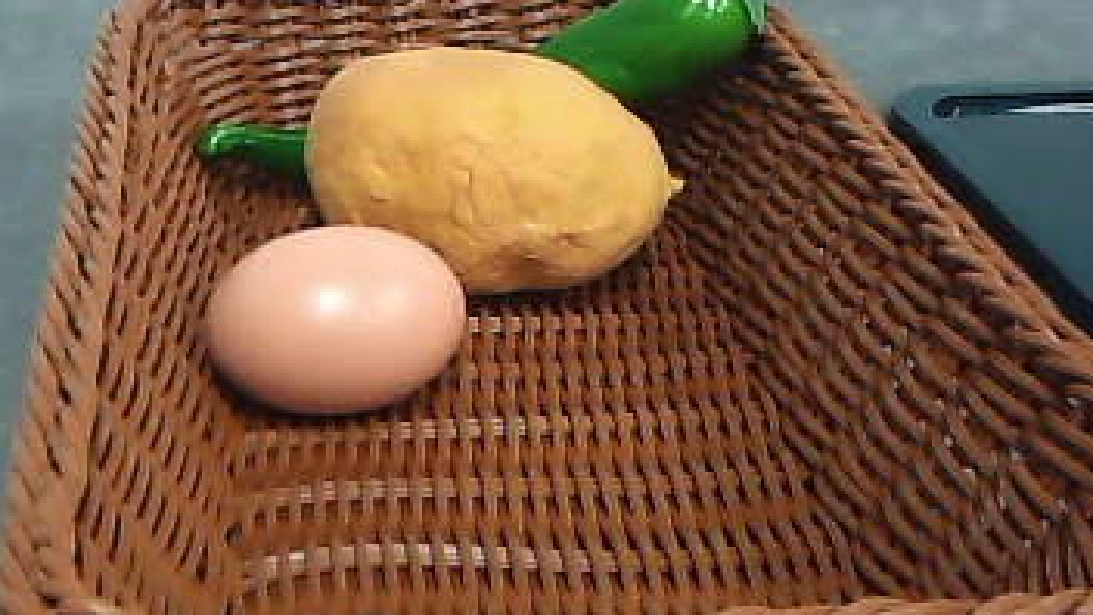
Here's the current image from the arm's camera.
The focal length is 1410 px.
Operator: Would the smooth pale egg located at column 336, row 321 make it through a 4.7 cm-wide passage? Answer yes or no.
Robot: no
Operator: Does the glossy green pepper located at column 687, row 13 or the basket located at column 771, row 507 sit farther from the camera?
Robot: the glossy green pepper
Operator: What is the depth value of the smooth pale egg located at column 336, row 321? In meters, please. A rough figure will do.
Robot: 0.31 m
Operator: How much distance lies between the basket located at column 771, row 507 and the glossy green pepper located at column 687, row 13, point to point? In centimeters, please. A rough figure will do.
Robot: 15 cm
